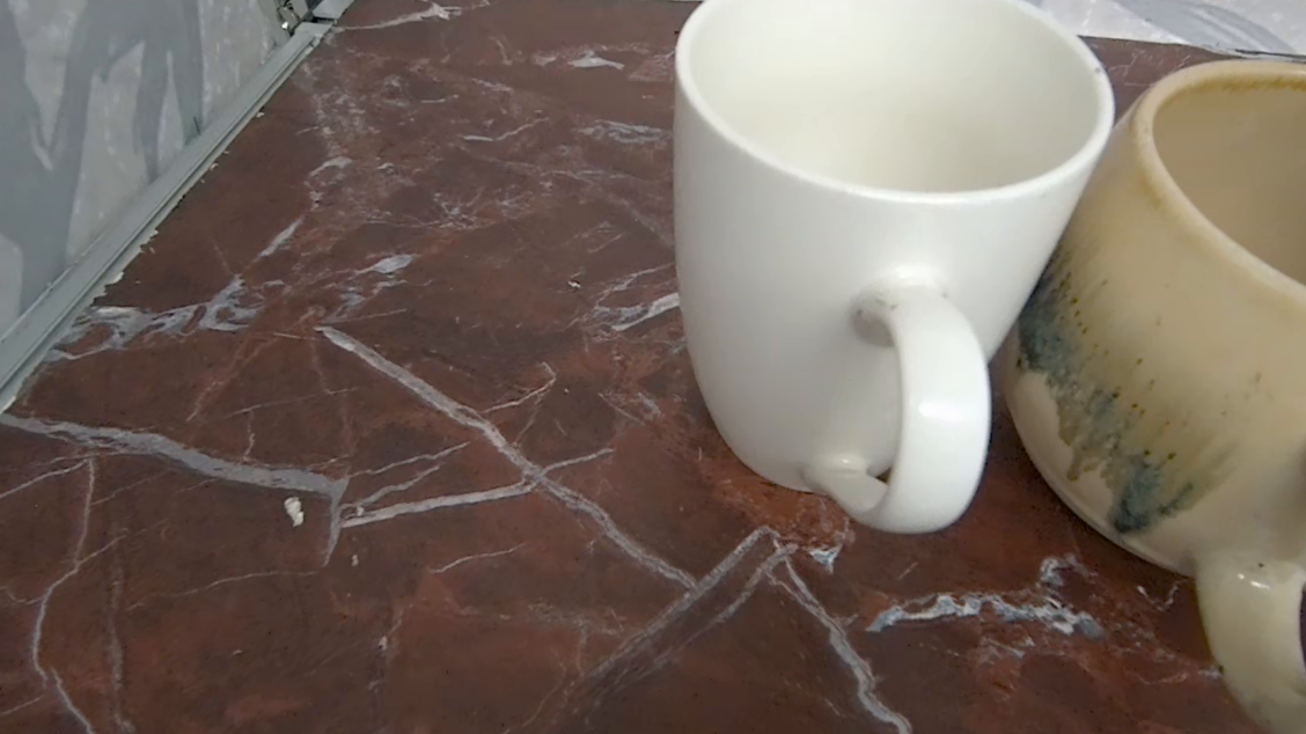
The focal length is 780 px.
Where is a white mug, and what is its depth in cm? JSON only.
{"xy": [890, 124], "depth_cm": 19.4}
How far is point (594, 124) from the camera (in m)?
0.32
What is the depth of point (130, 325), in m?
0.25
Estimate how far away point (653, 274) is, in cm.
26.4
